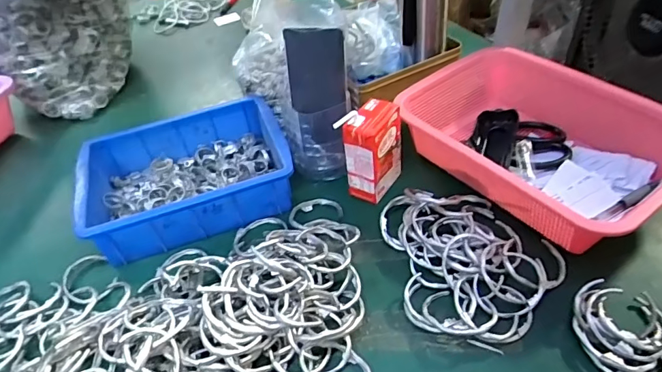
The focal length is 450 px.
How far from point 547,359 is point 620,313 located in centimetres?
8.5

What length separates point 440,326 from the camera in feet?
1.360

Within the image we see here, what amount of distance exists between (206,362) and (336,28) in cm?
36.9

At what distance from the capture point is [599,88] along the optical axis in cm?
60.9

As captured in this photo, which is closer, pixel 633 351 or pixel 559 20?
pixel 633 351

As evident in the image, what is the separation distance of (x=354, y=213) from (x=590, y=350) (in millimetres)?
273

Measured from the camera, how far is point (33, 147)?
2.349 feet

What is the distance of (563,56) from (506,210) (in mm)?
1285

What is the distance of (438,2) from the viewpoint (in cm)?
63.1

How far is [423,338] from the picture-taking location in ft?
1.394

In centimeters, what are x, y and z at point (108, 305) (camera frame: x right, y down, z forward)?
(-23.8, 12.8, 48.3)

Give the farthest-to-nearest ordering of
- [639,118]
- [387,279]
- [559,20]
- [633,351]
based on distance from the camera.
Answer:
[559,20], [639,118], [387,279], [633,351]

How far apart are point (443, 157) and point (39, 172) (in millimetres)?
587

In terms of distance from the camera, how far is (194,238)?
531 mm

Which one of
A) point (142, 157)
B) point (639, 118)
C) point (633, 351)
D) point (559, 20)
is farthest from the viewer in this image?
point (559, 20)

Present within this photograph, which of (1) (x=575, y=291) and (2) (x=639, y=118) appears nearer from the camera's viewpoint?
(1) (x=575, y=291)

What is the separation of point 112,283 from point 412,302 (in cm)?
33.0

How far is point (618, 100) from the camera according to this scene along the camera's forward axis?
1.887 ft

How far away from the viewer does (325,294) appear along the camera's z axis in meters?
0.441

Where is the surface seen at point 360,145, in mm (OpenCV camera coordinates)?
(33, -45, 496)

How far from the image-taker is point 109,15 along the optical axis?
0.750m

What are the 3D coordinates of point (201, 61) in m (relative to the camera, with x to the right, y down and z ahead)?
(-0.251, -0.240, 0.871)

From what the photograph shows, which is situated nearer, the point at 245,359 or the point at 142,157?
the point at 245,359
